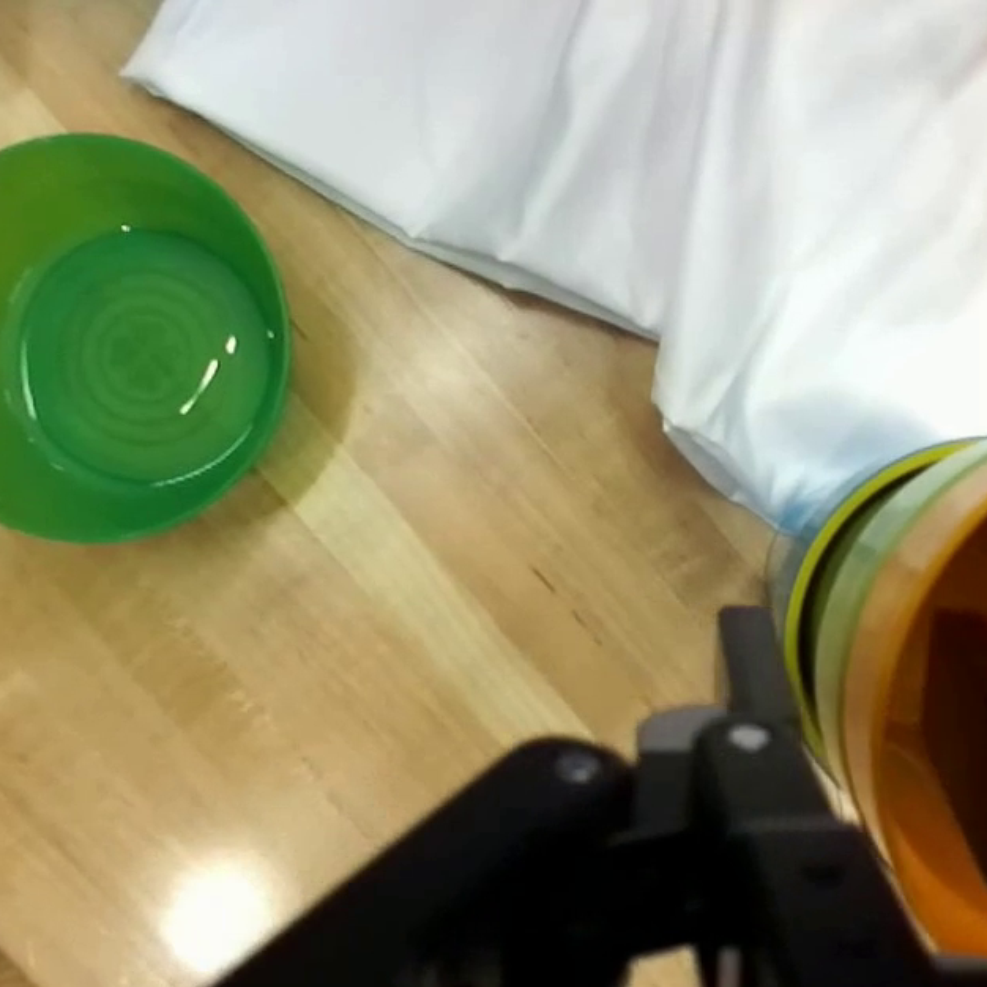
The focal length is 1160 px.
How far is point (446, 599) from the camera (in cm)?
39.5
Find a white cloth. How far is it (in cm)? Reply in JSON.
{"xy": [815, 183], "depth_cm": 38.4}
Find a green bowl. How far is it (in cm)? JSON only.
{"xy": [87, 301], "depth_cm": 38.5}
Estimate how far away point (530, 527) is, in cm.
39.3
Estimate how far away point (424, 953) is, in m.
0.09
